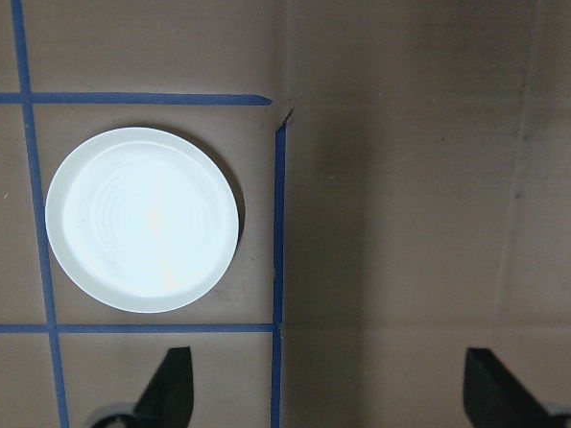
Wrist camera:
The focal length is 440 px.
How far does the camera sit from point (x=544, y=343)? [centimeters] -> 48.7 cm
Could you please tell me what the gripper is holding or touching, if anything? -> The gripper does not appear to be holding or touching anything.
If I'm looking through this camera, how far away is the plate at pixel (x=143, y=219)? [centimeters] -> 43.9 cm
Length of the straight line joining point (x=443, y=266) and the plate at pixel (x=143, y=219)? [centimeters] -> 31.0 cm
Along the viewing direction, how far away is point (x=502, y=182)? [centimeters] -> 44.4 cm
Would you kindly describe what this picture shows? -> A round white plate sits on a brownish surface marked with lines of blue tape, with dark gripper fingers visible at the bottom edge.
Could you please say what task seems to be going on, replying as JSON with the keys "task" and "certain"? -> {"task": "unclear; possibly about to handle the white plate or place something on it", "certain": false}
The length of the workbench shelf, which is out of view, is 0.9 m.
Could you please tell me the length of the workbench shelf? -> The workbench shelf is 0.9 m long.
